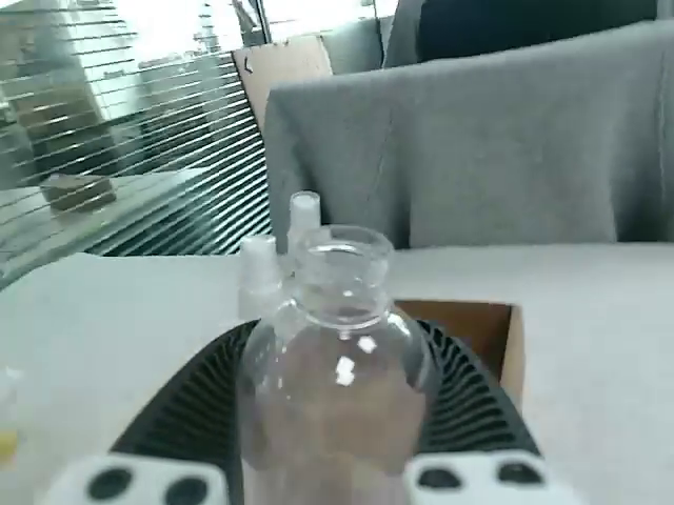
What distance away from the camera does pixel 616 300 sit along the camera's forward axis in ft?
1.22

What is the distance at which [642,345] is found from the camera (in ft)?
1.06

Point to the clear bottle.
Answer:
[338, 357]

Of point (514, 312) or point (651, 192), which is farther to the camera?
point (651, 192)

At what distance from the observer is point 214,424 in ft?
0.30

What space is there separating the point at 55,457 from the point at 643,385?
0.40 meters

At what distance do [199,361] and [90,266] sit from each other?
25.62 inches

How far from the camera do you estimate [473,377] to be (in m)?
0.10

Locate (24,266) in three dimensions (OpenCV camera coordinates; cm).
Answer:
(-48.9, 2.1, 72.4)

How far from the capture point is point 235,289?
520mm

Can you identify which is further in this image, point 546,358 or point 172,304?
point 172,304

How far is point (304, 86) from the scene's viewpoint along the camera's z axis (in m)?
0.48

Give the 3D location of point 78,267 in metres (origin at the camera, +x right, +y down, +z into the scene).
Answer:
(-0.378, 0.021, 0.674)

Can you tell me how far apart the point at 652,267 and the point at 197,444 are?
42.8 centimetres

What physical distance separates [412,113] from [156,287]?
357 millimetres

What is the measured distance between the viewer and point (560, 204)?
42.6 centimetres

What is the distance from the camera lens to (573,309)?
1.224 feet

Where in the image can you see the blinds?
[117,125]
